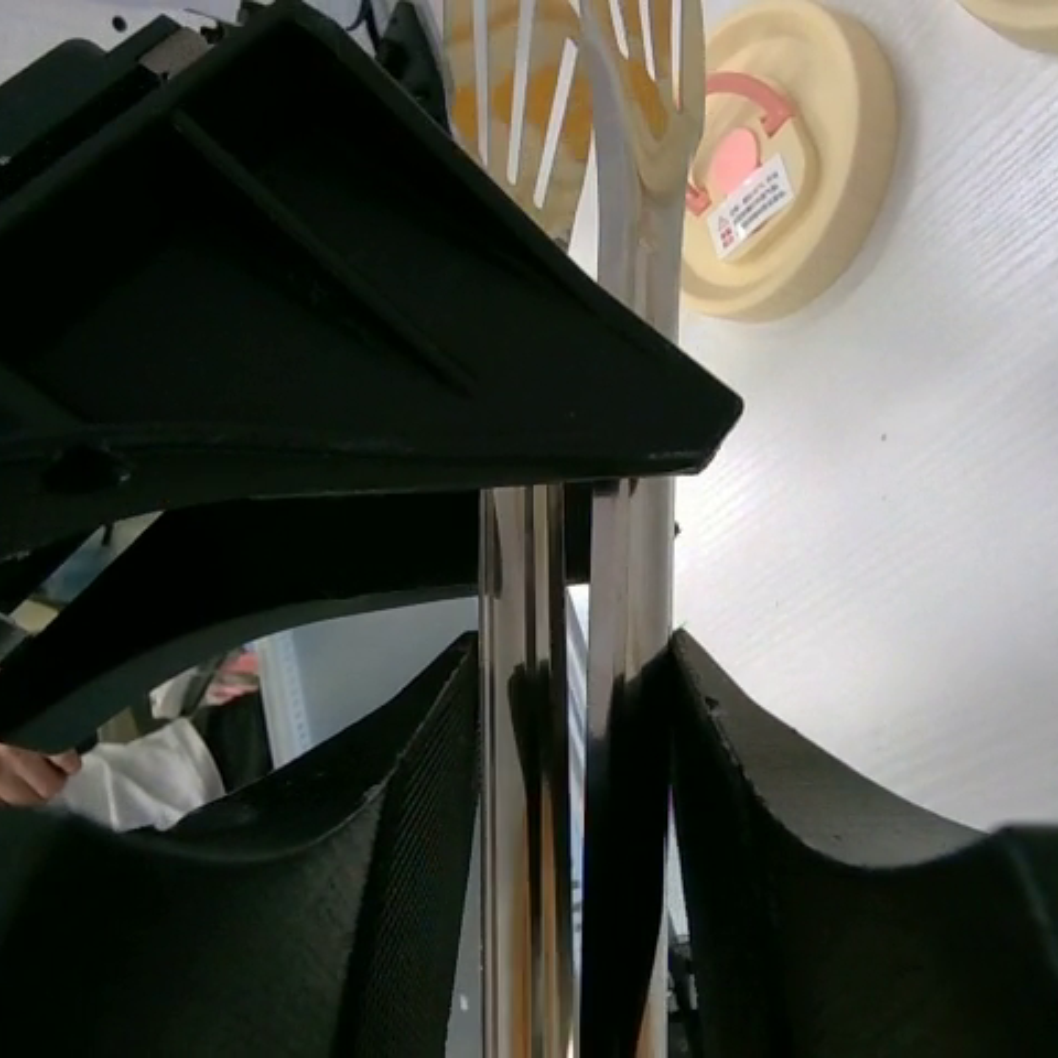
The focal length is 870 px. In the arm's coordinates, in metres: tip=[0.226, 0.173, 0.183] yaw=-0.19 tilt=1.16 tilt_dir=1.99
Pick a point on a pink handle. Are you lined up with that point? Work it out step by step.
Pink handle: pixel (728, 82)
Spot straight below the gripper: (1035, 599)
Error right in the picture ≈ -0.112 m
Error up in the picture ≈ 0.192 m
Picture right, in the arm's axes = (cos(yaw), sin(yaw)) = (cos(-0.19), sin(-0.19)) = (0.982, -0.189)
Picture up, in the arm's axes = (-sin(yaw), cos(yaw)) = (0.189, 0.982)
Move = error right · picture right + error up · picture up = -0.112 · (0.982, -0.189) + 0.192 · (0.189, 0.982) = (-0.074, 0.210) m
Target = tip + move = (0.226, 0.173) + (-0.074, 0.210) = (0.152, 0.383) m
Length of the move = √((-0.074)² + 0.210²) = 0.223 m
Lined up (within 0.02 m)? 0.223 ≥ 0.02, so no
